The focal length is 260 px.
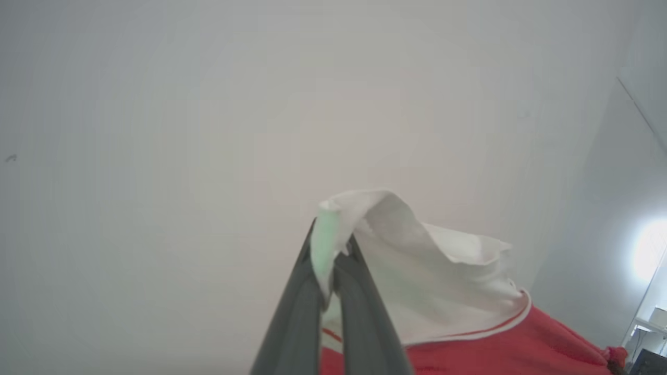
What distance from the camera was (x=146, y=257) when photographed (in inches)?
10.08

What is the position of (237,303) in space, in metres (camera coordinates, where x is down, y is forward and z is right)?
(0.146, 0.290, -0.108)

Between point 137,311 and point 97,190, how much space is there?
0.484 feet

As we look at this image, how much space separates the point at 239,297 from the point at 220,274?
0.036 metres

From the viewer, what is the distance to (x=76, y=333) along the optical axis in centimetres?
25.3

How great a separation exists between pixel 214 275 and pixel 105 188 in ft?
0.544

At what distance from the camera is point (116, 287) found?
25.6 centimetres

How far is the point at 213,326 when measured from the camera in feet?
0.916

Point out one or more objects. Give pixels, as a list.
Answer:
- bright light (648, 250)

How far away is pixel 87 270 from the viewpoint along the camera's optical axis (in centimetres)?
26.8

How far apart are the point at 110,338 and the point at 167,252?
0.114m

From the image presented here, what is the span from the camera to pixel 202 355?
0.282 m

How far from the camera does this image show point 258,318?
297 millimetres

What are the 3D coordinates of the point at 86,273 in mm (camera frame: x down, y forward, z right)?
(106, 269, -271)

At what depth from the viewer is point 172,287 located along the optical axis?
0.262 m
